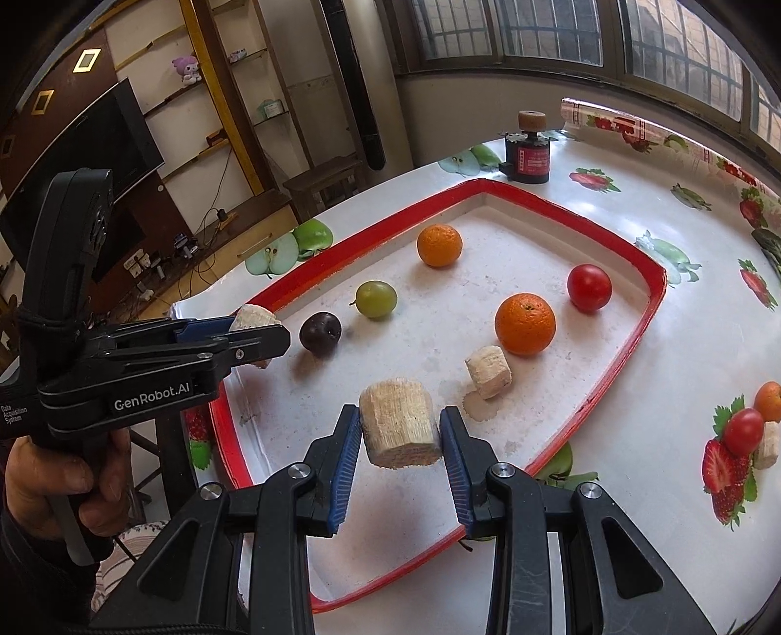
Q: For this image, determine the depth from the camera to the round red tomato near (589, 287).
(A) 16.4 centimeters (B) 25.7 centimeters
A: A
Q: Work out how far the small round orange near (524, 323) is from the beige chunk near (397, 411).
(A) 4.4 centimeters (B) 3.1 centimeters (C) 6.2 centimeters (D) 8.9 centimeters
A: D
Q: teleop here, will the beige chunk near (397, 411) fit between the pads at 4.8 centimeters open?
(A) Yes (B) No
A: A
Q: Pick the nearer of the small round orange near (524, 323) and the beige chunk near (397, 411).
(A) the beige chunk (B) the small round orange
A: A
